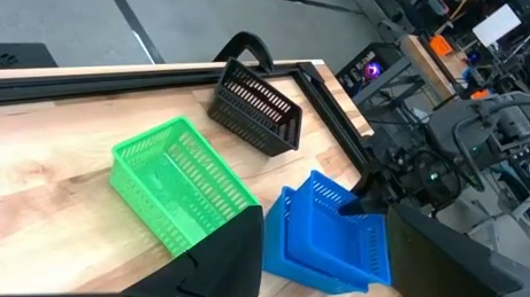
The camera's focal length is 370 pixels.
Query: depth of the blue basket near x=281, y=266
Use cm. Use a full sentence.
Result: The blue basket near x=281, y=266 has a depth from the camera of 46.0 centimetres.
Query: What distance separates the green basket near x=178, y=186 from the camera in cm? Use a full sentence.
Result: The green basket near x=178, y=186 has a depth from the camera of 46.3 centimetres.
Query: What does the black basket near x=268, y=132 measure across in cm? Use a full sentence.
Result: From the image, the width of the black basket near x=268, y=132 is estimated at 15.9 centimetres.
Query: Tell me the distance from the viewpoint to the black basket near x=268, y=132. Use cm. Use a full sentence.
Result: Judging by eye, the black basket near x=268, y=132 is 57.6 centimetres from the camera.
